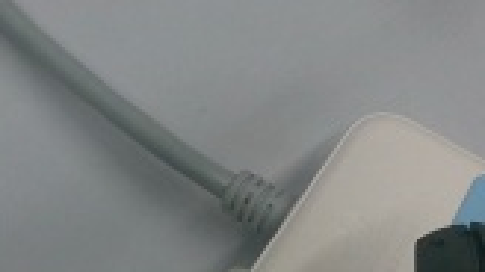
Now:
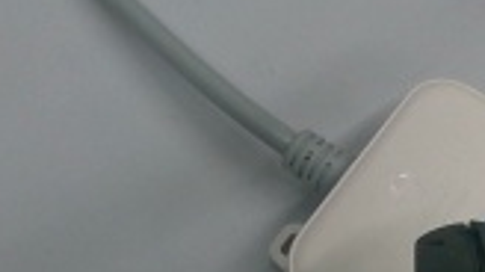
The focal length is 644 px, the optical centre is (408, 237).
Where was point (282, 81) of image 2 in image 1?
[216, 120]
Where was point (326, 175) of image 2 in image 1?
[268, 217]
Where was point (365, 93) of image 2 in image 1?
[302, 129]
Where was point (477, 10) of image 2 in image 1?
[410, 42]
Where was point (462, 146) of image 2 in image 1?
[406, 180]
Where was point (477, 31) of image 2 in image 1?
[411, 63]
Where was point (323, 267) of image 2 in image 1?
out of view
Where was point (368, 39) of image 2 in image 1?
[302, 75]
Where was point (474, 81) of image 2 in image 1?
[412, 113]
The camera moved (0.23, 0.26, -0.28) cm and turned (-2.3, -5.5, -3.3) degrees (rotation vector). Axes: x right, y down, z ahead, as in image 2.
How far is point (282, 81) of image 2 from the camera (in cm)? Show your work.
Same point in image 1: (216, 120)
Lens distortion: small
Corrected for the turn = (216, 120) rotated by (2.3, 5.5, 3.3) degrees = (288, 87)
Parallax in x = 288 − 282 = 6 px, too small to triangulate
Depth by eye ≈ 19.0 cm
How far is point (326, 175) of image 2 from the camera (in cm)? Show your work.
Same point in image 1: (268, 217)
Lens distortion: small
Corrected for the turn = (268, 217) rotated by (2.3, 5.5, 3.3) degrees = (333, 185)
Parallax in y = 185 − 175 = 10 px
Pixels from centre = 185 − 237 = -52 px
Depth = (focal length × move down − pixels from centre × move ahead) ÷ parallax = (644 × 0.26 − (-52) × (-0.28)) ÷ 10 = (167.44 − 14.56) ÷ 10 = 152.88 ÷ 10 = 15.3 cm
